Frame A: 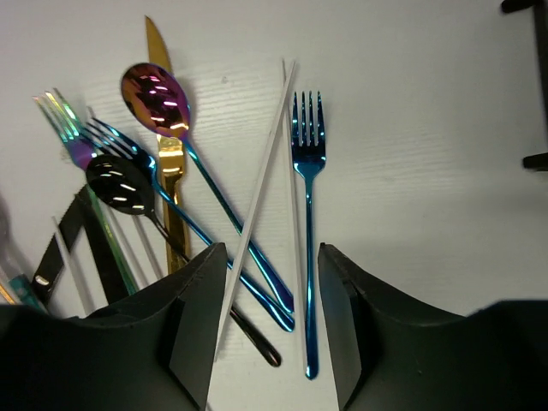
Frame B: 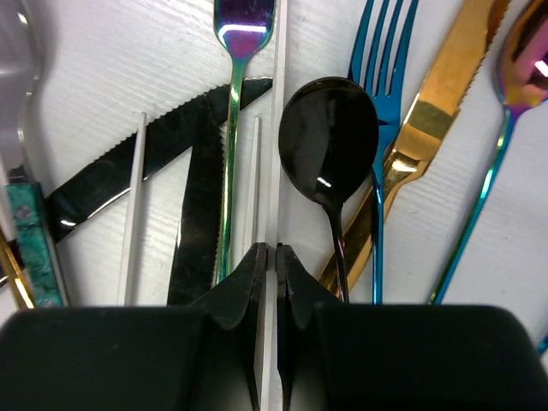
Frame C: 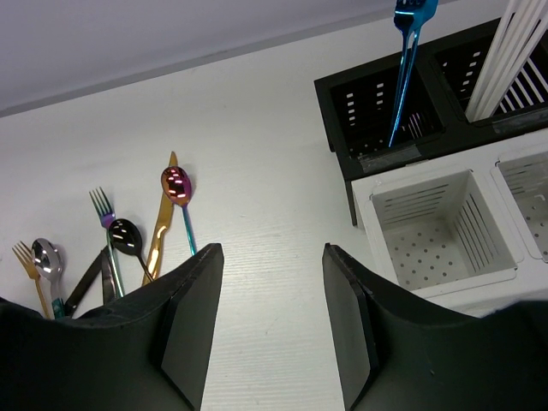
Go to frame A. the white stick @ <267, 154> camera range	245 millimeters
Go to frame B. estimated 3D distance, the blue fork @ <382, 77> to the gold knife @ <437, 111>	27 millimeters
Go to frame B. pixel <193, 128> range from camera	141 millimeters
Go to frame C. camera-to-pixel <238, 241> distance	416 millimeters
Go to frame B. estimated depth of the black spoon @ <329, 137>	123 millimeters
